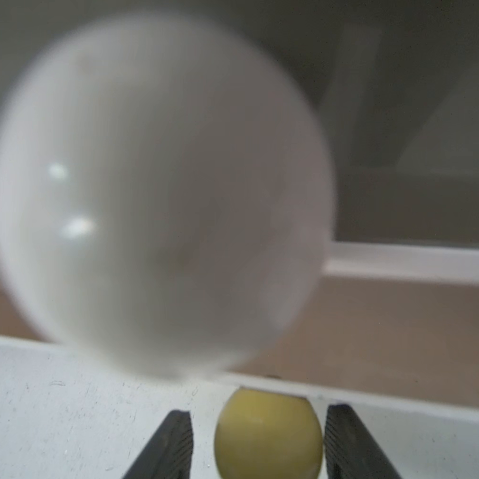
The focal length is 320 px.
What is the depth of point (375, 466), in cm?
6.8
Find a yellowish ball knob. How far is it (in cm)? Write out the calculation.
Location: (269, 432)
Edge pixels: (214, 442), (321, 460)
Span in the image = sqrt((321 - 214)**2 + (460 - 442)**2) = 109 px
Physical span ~ 2.7 cm
Depth = focal length * physical span / span in the image = 320 * 2.7 / 109 = 7.9 cm
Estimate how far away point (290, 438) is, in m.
0.080
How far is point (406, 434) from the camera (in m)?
0.164
